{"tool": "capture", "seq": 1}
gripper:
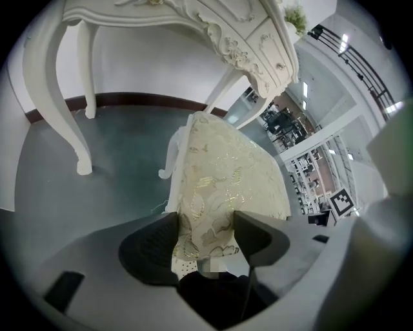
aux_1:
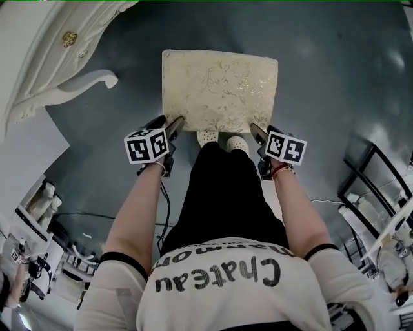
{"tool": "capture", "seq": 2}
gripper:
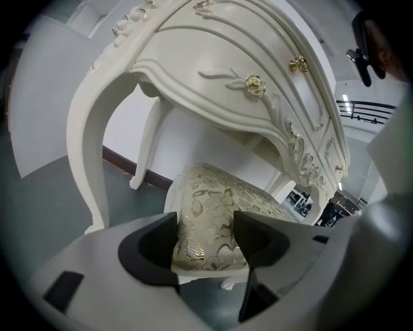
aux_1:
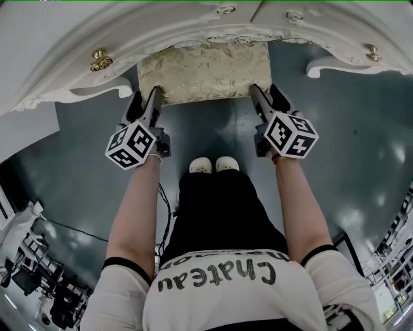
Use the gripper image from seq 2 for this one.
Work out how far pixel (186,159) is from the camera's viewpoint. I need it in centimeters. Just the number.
59.9

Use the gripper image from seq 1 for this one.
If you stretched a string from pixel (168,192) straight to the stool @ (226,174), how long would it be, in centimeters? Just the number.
44.1

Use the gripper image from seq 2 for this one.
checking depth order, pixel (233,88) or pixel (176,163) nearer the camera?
pixel (233,88)

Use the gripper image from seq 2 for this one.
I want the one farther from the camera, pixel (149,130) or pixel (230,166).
pixel (230,166)

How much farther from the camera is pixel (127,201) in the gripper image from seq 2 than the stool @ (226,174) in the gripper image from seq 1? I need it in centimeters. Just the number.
33.6

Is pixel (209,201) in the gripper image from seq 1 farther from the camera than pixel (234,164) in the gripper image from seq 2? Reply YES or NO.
NO

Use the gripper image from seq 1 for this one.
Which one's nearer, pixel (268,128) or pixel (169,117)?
pixel (169,117)

